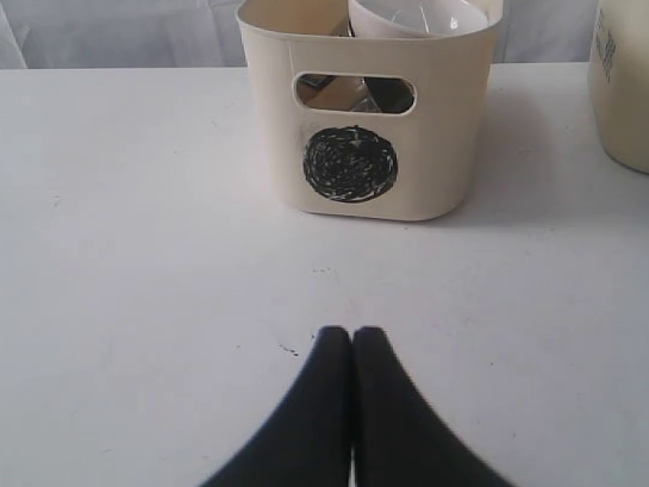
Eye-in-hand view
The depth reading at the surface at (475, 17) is 45.2 centimeters.
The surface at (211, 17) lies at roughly 72.2 centimeters from the camera.
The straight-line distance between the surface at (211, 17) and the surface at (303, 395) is 71.5 centimeters.
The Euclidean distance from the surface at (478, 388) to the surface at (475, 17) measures 29.2 centimeters.
